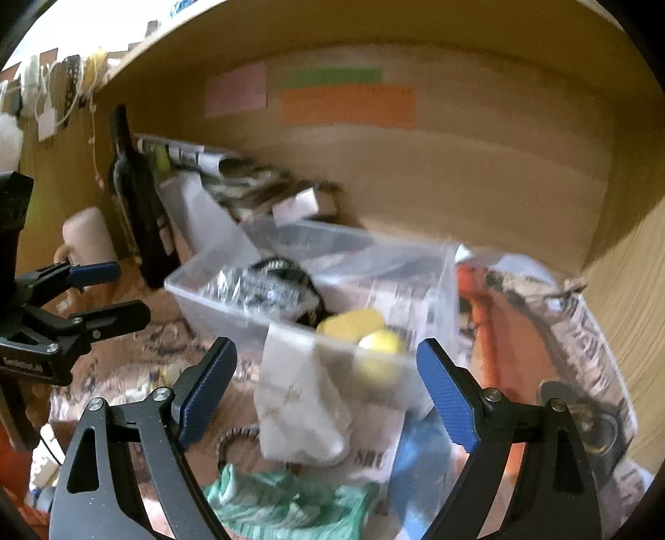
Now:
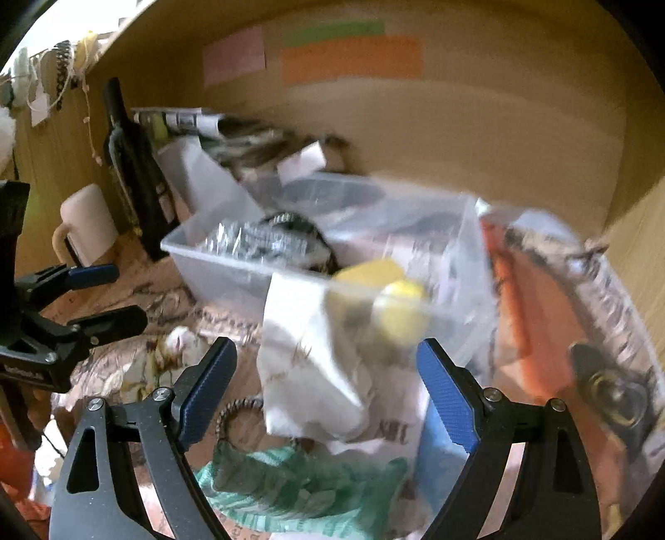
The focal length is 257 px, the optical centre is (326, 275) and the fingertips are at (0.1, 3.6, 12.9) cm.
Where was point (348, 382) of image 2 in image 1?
[332, 417]
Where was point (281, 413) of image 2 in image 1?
[274, 441]
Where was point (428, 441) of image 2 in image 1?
[400, 466]
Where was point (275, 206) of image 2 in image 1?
[269, 248]
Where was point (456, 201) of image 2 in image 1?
[438, 247]
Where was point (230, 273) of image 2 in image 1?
[229, 318]
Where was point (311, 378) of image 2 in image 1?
[301, 413]
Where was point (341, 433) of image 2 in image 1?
[325, 460]
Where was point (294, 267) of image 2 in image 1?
[287, 319]
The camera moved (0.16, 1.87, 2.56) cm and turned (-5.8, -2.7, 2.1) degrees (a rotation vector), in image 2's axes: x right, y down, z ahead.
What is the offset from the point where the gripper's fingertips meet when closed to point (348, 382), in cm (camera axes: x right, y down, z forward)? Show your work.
In image 1: (332, 417)
Lens distortion: too large to triangulate
Depth by eye ≈ 12.3 cm
Right of the camera ≈ 1.1 cm
Down from the camera ≈ 5.5 cm
From the fingertips = (right, down, depth) − fingertips = (1.1, 5.5, 12.3) − (0.1, 3.6, 12.9) = (1.0, 1.9, -0.6) cm
Would closing now pinch that exact spot? maybe
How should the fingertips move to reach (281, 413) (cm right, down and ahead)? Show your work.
In image 1: (274, 441)
Lens distortion: too large to triangulate
Depth by eye ≈ 11.1 cm
Right of the camera ≈ -2.2 cm
Down from the camera ≈ 6.7 cm
From the fingertips = (right, down, depth) − fingertips = (-2.2, 6.7, 11.1) − (0.1, 3.6, 12.9) = (-2.3, 3.1, -1.8) cm
Would closing now pinch that exact spot? no
